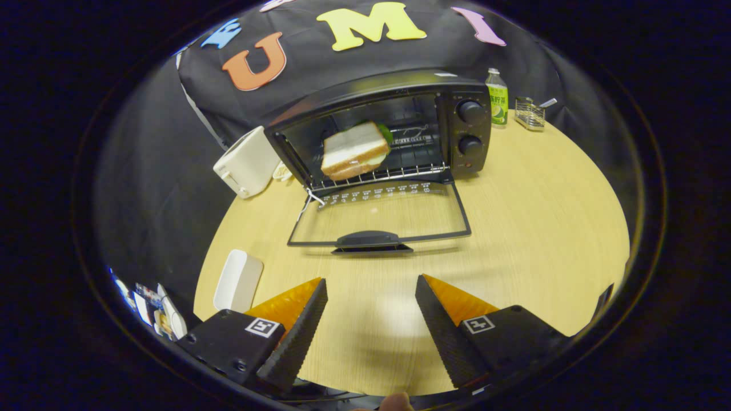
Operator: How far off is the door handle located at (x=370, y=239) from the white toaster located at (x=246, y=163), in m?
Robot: around 0.43 meters
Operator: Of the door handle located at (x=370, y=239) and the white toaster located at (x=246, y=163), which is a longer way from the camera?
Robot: the white toaster
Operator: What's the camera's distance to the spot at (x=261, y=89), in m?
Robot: around 0.48 meters
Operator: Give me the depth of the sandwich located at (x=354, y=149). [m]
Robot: around 0.26 meters
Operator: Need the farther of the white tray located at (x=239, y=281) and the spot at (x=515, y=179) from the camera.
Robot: the spot at (x=515, y=179)
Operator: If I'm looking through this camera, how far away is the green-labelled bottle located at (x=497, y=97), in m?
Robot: around 0.28 meters
